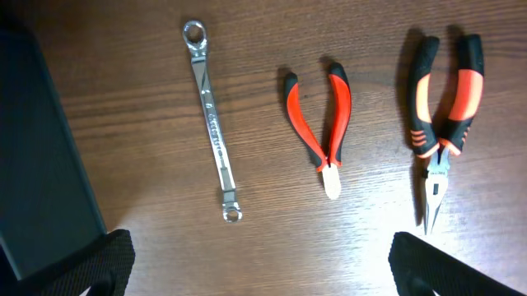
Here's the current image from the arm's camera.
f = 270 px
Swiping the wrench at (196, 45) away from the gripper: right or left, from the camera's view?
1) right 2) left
2)

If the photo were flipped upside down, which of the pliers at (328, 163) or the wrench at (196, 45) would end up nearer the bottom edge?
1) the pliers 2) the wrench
2)

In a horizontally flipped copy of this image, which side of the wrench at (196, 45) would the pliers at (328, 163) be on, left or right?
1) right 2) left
2)

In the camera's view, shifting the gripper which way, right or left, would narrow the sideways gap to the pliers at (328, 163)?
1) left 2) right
2)

